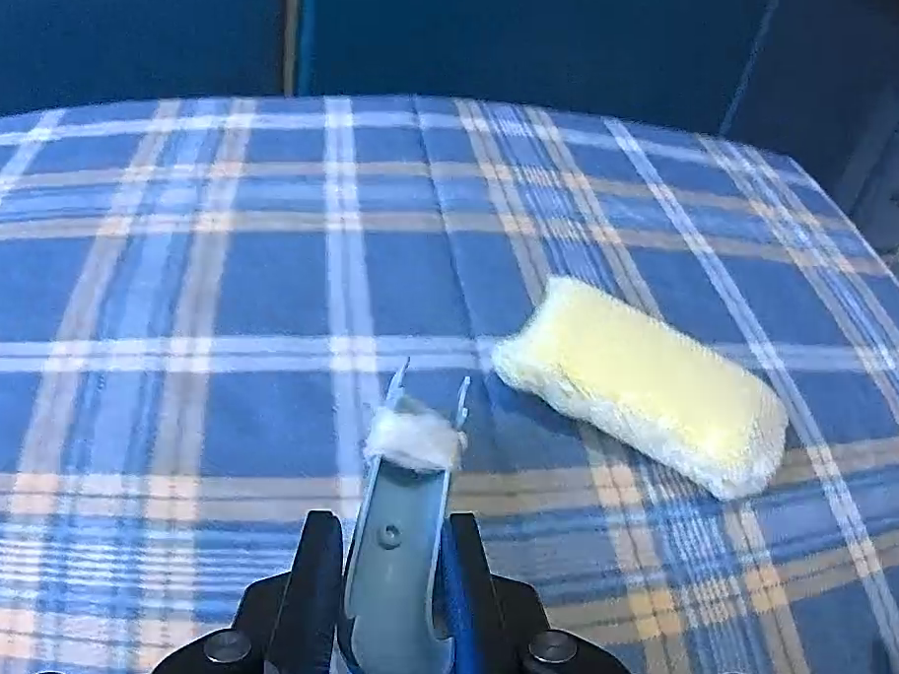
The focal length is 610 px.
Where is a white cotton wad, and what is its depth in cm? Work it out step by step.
Position in the image: (407, 435)
Opposite edges: (371, 423), (461, 447)
Span in the image = √((461 − 371)² + (447 − 423)²) = 93 px
Real span ≈ 2.0 cm
Depth = focal length × real span / span in the image = 610 × 2.0 / 93 = 13.1 cm
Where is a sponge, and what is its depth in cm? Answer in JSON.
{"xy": [604, 363], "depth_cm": 15.4}
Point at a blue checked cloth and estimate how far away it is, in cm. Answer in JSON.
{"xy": [62, 398], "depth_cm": 15.4}
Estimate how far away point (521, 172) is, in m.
0.256
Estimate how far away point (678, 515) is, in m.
0.151
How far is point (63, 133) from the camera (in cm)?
25.1
